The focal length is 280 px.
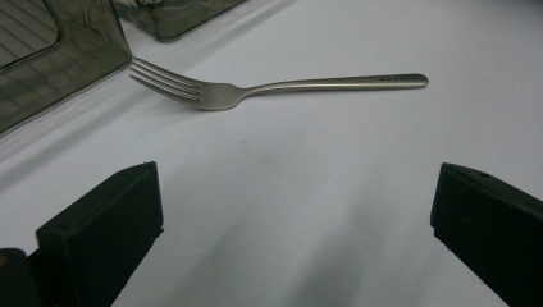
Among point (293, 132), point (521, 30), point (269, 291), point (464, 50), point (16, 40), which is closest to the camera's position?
point (269, 291)

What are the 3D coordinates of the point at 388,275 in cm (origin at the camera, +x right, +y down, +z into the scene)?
(5.1, 5.3, 12.1)

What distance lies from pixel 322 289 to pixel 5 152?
0.556 ft

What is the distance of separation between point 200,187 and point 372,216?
0.086 m

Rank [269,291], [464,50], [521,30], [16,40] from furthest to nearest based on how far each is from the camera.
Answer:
[521,30] > [464,50] > [16,40] > [269,291]

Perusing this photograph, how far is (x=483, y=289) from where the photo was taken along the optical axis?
4.75 inches

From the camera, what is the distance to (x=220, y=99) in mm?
171

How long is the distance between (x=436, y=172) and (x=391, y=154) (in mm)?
26

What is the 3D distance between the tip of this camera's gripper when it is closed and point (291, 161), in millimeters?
38

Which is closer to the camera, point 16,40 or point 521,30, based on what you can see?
point 16,40

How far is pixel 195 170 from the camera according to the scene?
0.472 ft

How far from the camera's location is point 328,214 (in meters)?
0.135

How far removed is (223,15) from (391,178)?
0.596 ft

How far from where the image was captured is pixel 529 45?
237mm

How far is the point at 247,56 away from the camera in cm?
20.1

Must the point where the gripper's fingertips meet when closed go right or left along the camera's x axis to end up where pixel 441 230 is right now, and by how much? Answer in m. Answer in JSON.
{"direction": "right", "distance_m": 0.041}

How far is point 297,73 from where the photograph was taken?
0.637 ft

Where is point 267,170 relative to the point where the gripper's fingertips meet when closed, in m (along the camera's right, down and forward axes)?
(-0.012, 0.002, 0.034)

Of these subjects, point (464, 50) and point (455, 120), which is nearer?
point (455, 120)

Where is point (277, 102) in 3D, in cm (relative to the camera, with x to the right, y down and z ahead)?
(0.4, -3.2, 17.6)

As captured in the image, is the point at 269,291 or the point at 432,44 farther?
the point at 432,44

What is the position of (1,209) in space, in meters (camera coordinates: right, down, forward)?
(-0.122, 0.025, 0.126)

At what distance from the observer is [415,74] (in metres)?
0.197

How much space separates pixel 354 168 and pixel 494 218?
87 mm

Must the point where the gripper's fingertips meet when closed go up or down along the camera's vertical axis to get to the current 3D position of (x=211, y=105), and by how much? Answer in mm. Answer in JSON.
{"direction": "up", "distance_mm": 36}

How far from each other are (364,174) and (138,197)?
0.115 meters

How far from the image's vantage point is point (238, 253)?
0.400 feet
